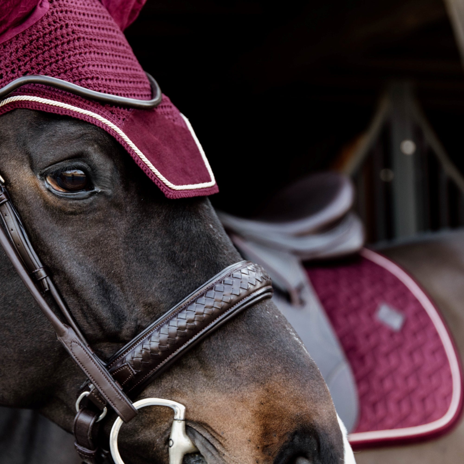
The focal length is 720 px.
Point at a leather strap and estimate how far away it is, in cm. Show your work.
Pixel: (188, 323)
Endpoints: (115, 378), (262, 268)
Apparent size = √((262 - 115)² + (378 - 268)²) = 184 px
True size ≈ 15.6 cm
Depth = focal length · true size / apparent size = 720 · 15.6 / 184 = 61.0 cm
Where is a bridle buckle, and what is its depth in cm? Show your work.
Pixel: (84, 396)
Endpoints: (79, 394), (104, 417)
Apparent size = √((104 - 79)² + (417 - 394)²) = 34 px
True size ≈ 2.9 cm
Depth = focal length · true size / apparent size = 720 · 2.9 / 34 = 61.4 cm
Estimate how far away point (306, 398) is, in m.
0.61
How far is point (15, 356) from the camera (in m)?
0.63
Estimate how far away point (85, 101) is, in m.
0.62
